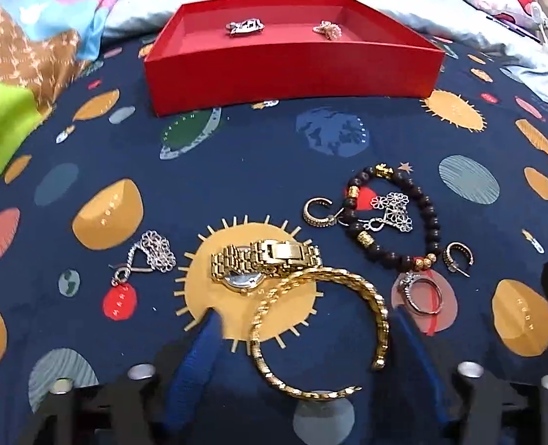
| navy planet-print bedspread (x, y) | (403, 146) |
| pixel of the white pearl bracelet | Not in this picture |
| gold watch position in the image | (263, 262) |
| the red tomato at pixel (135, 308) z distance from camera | Can't see any red tomato |
